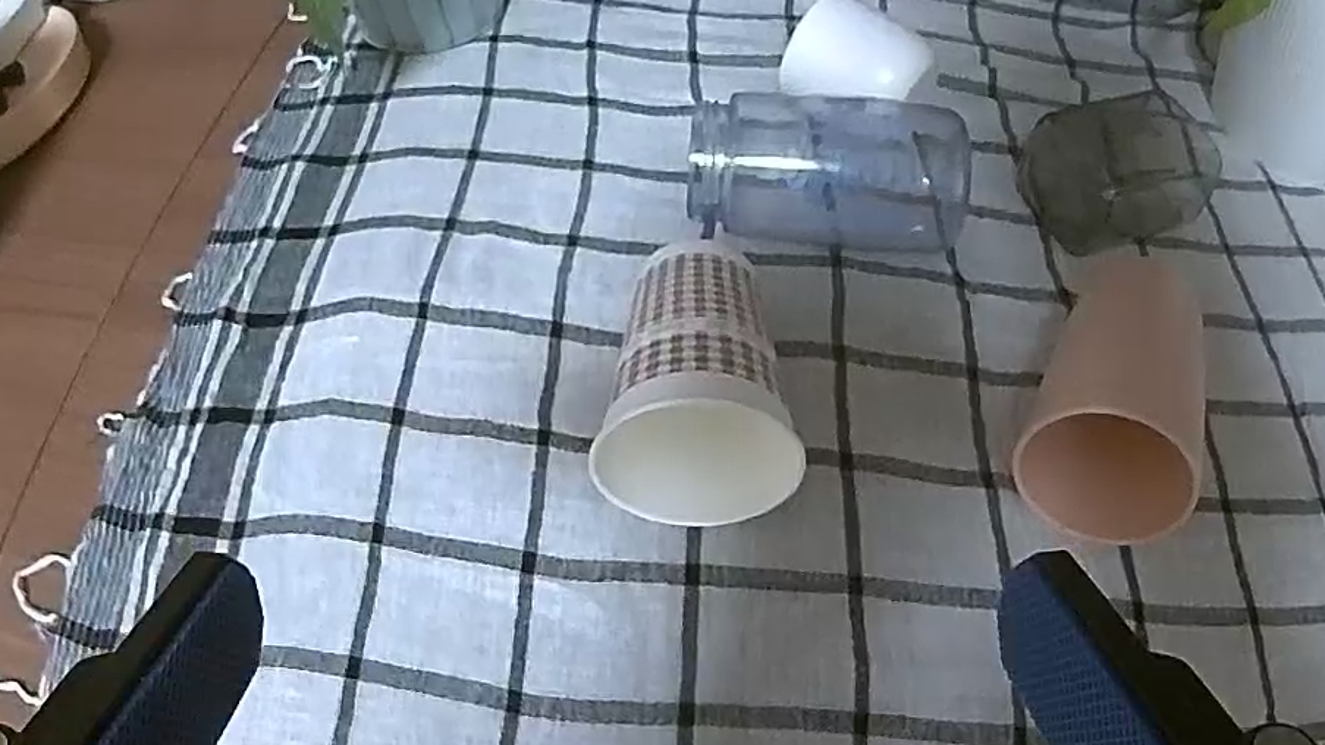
1. Can you see the small white cup? (Y/N)
Y
2. Where in the image do you see the pink cup, and how far from the camera (in metres)?
(1118, 402), 0.277 metres
3. The white potted plant @ (1324, 57) is how far from the camera (metres)?
~0.381 metres
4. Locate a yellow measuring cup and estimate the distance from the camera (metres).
yellow measuring cup not visible
